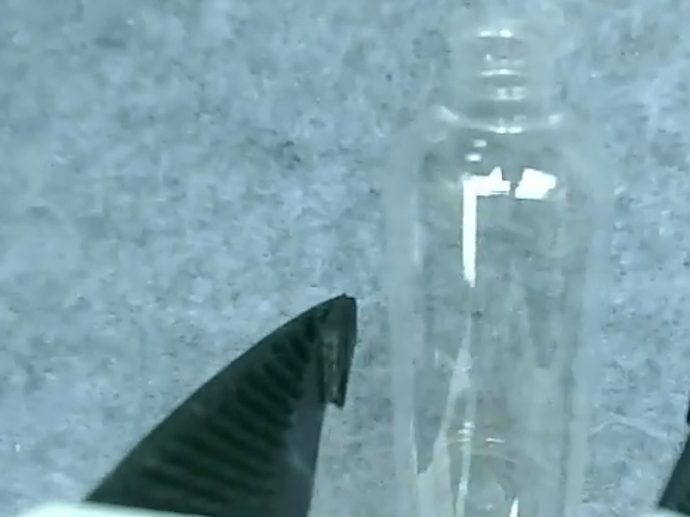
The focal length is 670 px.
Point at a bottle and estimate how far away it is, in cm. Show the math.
Pixel: (496, 193)
Edges: (387, 255), (603, 255)
Apparent size = 603 − 387 = 216 px
True size ≈ 4.8 cm
Distance = focal length × true size / apparent size = 670 × 4.8 / 216 = 14.9 cm
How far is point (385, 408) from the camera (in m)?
0.167
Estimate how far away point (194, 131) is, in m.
0.140
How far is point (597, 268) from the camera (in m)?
0.150
